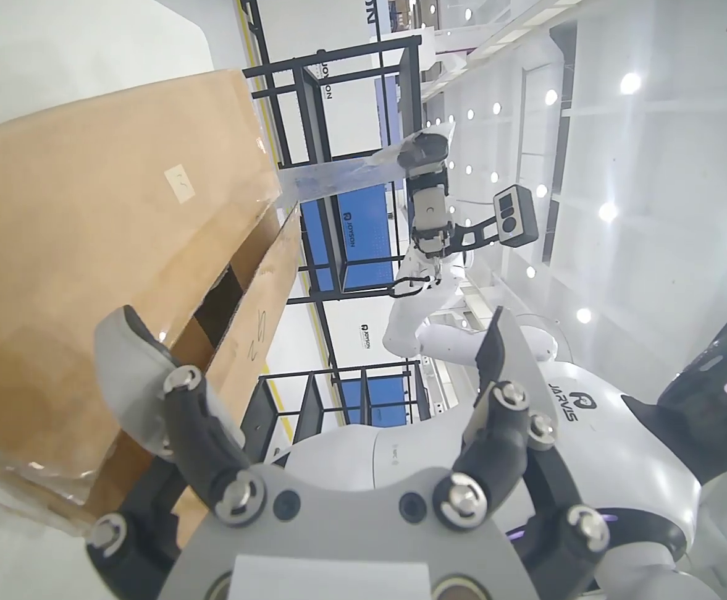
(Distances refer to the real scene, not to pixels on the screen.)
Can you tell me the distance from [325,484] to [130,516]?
528mm

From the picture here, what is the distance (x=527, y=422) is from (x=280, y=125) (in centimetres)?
308.5

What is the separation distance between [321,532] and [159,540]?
0.044 m

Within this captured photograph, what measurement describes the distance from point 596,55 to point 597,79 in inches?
10.92

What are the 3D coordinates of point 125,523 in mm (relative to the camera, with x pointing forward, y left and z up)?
(60, 53, -50)

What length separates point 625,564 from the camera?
1.036 feet

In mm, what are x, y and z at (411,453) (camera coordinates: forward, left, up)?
(511, -83, -264)

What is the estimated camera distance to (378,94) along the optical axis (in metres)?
2.527

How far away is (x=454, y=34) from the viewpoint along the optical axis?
4.239 meters

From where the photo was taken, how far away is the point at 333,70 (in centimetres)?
243.9

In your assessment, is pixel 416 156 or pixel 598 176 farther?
pixel 598 176

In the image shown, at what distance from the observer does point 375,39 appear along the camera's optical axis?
92.41 inches

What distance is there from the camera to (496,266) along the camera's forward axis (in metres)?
5.609

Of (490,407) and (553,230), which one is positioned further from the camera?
(553,230)

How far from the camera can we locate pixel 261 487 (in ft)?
0.187

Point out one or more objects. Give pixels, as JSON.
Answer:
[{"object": "strip", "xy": [336, 174]}]

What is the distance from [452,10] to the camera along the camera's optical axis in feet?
14.142

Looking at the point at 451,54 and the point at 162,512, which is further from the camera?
the point at 451,54
